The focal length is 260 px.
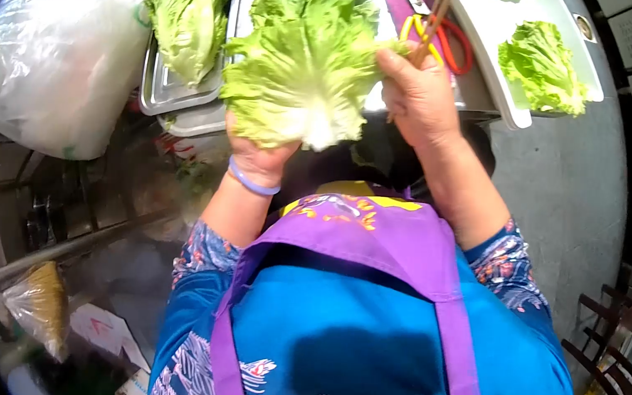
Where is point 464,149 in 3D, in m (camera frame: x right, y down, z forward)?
(0.154, -0.049, 0.230)

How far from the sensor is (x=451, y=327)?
6.14 inches

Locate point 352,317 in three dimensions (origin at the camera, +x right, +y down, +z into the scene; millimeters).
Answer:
(26, 92, 180)

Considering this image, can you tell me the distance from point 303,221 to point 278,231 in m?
0.03

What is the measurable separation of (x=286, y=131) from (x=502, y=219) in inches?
10.79

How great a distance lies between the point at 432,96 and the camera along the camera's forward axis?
0.20m

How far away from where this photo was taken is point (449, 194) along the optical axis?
0.837 ft

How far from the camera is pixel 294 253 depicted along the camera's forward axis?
22.6 centimetres

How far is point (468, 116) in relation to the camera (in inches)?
15.18

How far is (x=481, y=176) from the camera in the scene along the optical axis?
240mm

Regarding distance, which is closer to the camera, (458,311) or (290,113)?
(458,311)

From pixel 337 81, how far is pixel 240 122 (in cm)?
10.8

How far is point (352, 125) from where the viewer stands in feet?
0.84

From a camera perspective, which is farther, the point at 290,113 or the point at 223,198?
the point at 223,198

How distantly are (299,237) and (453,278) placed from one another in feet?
0.45

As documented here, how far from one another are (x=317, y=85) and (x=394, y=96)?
0.266 ft

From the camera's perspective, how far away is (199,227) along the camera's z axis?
305 mm

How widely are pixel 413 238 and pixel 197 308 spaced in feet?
0.74

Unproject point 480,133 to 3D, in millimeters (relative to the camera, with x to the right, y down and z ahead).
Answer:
(308, -121, 399)

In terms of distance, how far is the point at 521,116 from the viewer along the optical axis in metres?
0.23

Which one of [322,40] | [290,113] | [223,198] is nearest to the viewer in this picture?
[322,40]

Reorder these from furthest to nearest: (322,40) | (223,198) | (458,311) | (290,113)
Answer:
(223,198) > (290,113) > (322,40) > (458,311)
